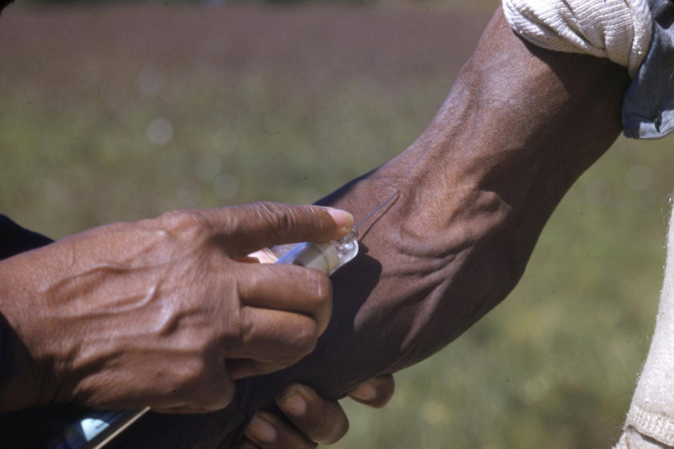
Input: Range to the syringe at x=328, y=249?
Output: 52.8 cm.
